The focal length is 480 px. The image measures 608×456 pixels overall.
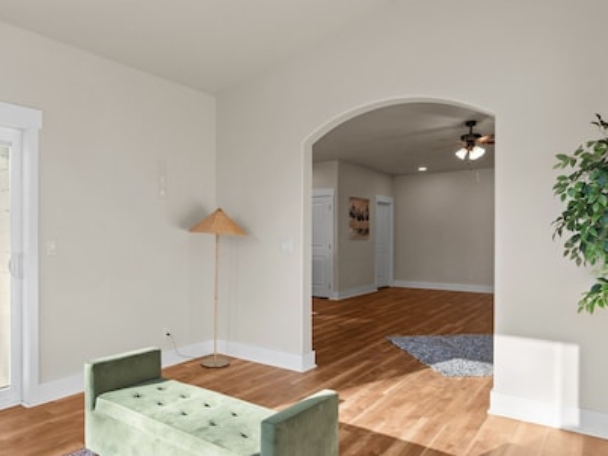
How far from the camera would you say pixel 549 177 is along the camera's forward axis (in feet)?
11.4

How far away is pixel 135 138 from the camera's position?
4.38m

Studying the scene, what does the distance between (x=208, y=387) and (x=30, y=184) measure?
2.18 m

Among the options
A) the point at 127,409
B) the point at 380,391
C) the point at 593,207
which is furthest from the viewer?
the point at 380,391

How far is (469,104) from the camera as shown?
3.81m

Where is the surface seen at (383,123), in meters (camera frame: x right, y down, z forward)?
(1.03, -1.37, 6.37)

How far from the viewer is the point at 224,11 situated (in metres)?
3.84

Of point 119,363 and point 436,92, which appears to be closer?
point 119,363

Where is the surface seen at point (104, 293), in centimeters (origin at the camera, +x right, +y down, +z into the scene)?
(-176, 58, 413)

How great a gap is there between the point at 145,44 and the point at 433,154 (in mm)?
6010

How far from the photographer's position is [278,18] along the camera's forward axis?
13.4 feet

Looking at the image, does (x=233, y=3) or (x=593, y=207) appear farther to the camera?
(x=233, y=3)

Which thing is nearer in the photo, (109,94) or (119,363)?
(119,363)

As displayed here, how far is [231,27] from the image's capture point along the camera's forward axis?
161 inches

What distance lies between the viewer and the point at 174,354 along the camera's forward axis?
15.8 feet

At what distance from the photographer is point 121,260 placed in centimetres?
427

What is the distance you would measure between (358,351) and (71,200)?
11.0 feet

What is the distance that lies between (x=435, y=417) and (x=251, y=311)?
215 cm

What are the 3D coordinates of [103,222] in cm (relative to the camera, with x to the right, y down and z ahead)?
(-176, -5, 411)

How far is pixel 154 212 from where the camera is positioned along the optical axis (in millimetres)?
4581

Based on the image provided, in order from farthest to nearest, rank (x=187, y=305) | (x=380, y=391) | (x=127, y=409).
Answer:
(x=187, y=305), (x=380, y=391), (x=127, y=409)

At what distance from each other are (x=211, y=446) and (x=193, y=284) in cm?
316

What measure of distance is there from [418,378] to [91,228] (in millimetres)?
3190
